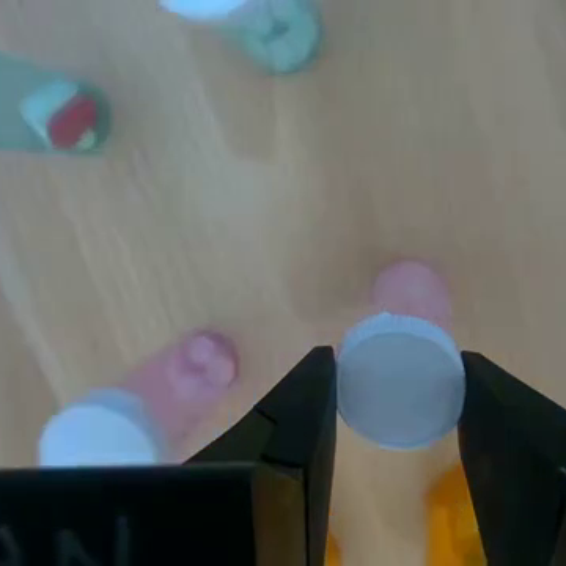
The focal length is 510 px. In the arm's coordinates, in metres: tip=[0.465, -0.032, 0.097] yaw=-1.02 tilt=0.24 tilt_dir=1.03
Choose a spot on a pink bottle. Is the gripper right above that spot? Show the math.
Pink bottle: at (121, 426)
Going straight down, the gripper lands at: (405, 376)
Error right in the picture ≈ -0.059 m
Error up in the picture ≈ -0.010 m
Picture right, in the arm's axes = (cos(yaw), sin(yaw)) = (cos(-1.02), sin(-1.02)) = (0.523, -0.852)
Picture up, in the arm's axes = (-sin(yaw), cos(yaw)) = (0.852, 0.523)
Move = error right × picture right + error up × picture up = -0.059 × (0.523, -0.852) + (-0.010) × (0.852, 0.523) = (-0.039, 0.045) m
Goal = tip + move = (0.465, -0.032) + (-0.039, 0.045) = (0.426, 0.013) m
Distance to move = √((-0.039)² + 0.045²) = 0.060 m
Lined up (within 0.02 m)? 0.060 ≥ 0.02, so no
